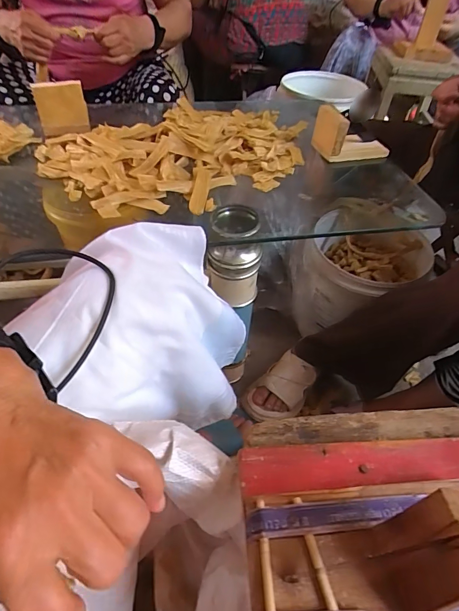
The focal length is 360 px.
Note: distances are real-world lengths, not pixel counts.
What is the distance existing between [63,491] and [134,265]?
0.23 meters

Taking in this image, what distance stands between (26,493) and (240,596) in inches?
8.13

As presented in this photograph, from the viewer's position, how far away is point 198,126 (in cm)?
60.4

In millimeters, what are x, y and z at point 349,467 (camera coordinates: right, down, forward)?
(95, 129, 286)

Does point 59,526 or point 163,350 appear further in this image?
point 163,350

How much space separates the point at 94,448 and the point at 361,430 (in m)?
0.23

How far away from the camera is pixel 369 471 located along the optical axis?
28.4cm

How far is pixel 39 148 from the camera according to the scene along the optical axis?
55.4 cm

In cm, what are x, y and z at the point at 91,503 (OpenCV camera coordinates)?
(-7.1, 10.2, 18.6)

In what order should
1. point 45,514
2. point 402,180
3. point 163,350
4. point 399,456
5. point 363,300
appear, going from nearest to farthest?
point 45,514, point 399,456, point 163,350, point 402,180, point 363,300

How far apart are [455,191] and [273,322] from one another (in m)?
0.48

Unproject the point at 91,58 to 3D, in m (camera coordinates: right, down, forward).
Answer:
(-0.323, -0.578, 0.843)

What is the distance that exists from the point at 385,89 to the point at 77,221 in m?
0.92

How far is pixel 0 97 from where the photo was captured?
30.37 inches

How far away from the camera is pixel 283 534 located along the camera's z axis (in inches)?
9.16

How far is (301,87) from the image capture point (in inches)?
49.58

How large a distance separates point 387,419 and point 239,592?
189 millimetres

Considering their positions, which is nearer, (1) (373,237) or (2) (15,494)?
(2) (15,494)

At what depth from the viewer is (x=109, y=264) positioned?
0.36 metres

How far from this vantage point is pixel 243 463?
28.5cm

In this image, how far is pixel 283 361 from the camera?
76.7cm

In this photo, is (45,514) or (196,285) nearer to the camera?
(45,514)

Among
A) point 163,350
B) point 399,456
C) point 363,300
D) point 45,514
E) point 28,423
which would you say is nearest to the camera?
point 45,514
